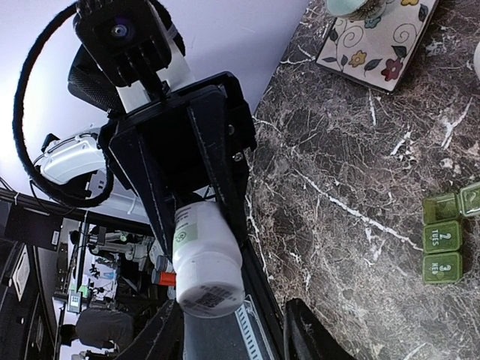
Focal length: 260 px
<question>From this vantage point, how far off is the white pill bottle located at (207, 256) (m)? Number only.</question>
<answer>0.091</answer>
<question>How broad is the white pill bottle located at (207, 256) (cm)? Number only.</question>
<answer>2.7</answer>
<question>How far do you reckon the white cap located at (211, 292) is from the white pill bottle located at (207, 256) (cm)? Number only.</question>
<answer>1.3</answer>
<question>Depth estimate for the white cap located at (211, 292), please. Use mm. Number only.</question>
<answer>84</answer>
